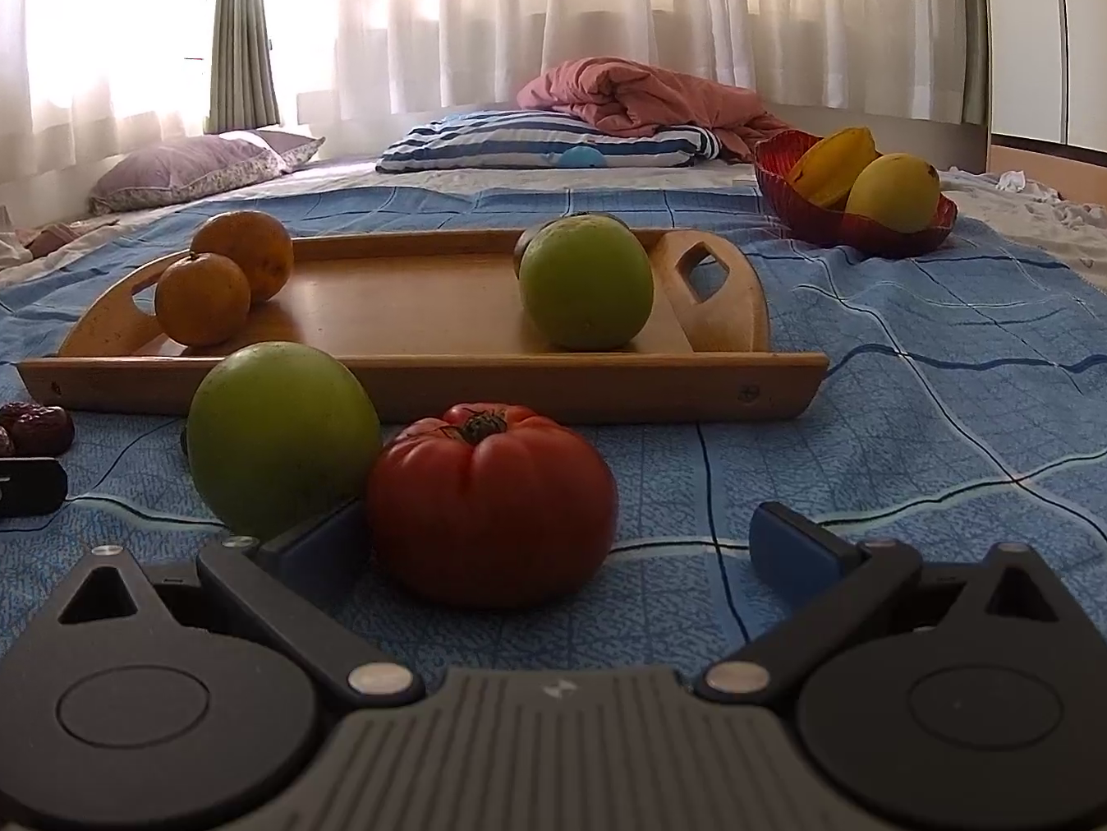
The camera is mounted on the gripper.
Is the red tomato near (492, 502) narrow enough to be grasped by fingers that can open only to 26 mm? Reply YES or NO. NO
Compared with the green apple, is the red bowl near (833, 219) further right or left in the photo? right
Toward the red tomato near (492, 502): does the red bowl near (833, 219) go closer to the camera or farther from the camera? closer
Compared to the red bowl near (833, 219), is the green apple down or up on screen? down
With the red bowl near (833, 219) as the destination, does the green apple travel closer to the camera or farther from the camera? farther
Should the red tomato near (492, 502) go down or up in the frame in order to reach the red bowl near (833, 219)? up
